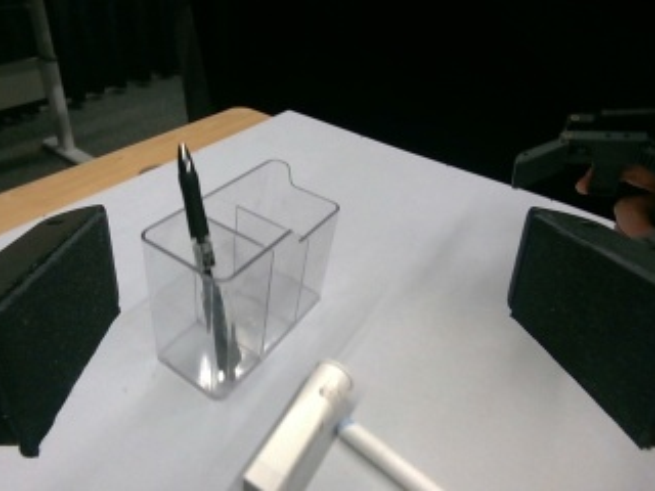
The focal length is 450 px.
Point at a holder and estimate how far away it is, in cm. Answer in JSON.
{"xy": [224, 314], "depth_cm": 23.1}
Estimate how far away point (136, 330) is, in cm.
31.7
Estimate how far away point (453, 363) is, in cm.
31.7
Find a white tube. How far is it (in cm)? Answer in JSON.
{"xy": [361, 438], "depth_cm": 25.4}
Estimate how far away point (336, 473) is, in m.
0.247
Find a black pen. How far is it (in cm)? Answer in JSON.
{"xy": [228, 352], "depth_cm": 25.5}
